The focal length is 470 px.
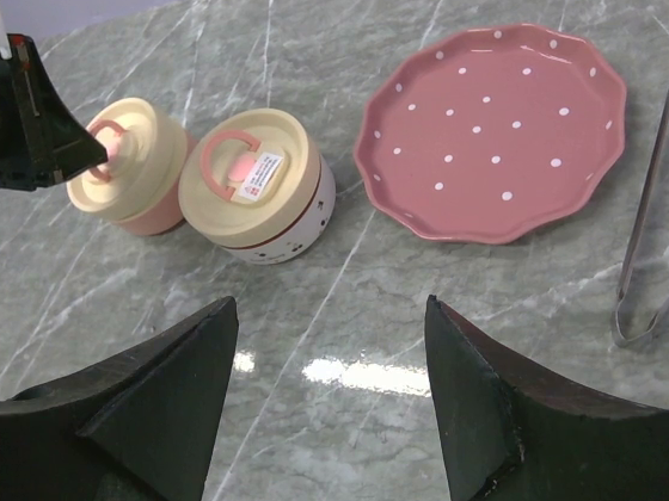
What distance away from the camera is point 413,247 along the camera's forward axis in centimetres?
35.4

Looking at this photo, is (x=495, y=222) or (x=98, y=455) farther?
(x=495, y=222)

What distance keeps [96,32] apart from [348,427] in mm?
679

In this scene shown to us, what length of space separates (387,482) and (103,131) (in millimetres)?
393

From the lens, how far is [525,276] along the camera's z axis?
314 mm

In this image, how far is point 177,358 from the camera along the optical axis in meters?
0.10

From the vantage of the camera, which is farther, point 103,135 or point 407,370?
point 103,135

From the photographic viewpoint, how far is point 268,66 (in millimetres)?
507

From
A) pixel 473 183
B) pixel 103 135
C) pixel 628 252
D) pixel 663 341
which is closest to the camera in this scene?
pixel 663 341

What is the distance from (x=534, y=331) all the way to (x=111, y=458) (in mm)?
278

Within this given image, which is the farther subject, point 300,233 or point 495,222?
point 300,233

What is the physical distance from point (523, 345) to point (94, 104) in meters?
0.59

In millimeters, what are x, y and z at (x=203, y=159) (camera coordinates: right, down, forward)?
(-106, -74, 385)

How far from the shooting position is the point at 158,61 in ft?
1.95

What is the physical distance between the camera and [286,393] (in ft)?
1.14

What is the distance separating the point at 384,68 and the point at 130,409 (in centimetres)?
42.0

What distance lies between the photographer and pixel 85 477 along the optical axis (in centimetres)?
6.6

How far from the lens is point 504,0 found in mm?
416

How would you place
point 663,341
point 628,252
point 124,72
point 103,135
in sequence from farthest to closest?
1. point 124,72
2. point 103,135
3. point 628,252
4. point 663,341

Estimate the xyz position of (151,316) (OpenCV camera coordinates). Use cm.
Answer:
(-16.6, 6.0, 42.9)

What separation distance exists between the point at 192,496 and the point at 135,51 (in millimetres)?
651

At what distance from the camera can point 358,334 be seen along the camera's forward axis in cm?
34.3

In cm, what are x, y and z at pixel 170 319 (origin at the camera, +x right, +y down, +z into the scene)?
(-14.5, 6.1, 41.9)
